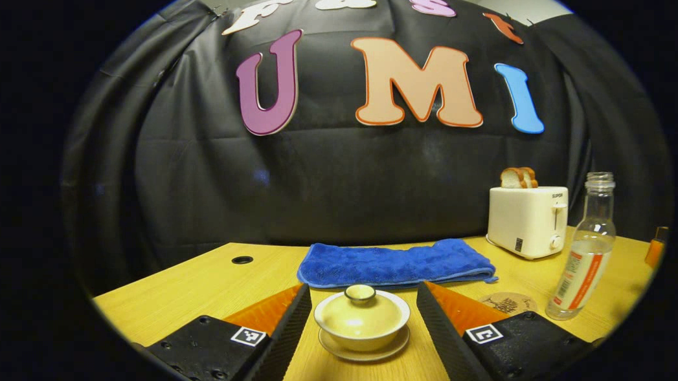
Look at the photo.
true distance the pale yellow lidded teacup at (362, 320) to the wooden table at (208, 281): 31.7 centimetres
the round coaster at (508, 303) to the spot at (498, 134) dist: 49.3 centimetres
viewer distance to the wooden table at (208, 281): 29.4 centimetres
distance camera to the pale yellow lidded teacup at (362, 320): 13.2 centimetres
